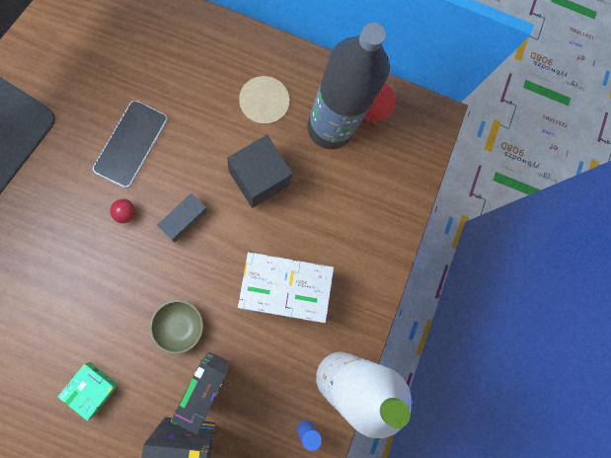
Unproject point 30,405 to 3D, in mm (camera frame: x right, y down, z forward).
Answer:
(-453, 290, 776)

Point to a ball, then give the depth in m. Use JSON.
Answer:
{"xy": [122, 210], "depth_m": 0.808}

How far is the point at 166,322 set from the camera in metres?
0.822

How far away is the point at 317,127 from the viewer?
2.805ft

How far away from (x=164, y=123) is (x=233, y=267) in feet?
0.955

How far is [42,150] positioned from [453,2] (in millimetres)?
748

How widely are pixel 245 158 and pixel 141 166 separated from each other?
203mm

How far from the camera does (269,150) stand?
0.815m

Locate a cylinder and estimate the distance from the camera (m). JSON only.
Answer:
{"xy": [309, 435], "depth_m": 0.752}

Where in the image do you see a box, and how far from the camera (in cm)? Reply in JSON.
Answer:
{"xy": [178, 447], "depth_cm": 63.4}

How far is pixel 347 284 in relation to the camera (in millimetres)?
877

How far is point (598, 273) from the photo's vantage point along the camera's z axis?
2.933 ft

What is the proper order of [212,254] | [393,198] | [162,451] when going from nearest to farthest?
[162,451] → [212,254] → [393,198]

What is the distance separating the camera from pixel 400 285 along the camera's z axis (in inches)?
34.98

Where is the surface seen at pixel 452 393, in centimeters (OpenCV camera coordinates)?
(36.5, 40.8, 123.3)

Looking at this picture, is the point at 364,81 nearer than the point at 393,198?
Yes

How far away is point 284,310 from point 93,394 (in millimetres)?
335

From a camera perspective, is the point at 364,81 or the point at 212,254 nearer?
the point at 364,81

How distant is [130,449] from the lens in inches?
30.88

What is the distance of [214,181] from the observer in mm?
879
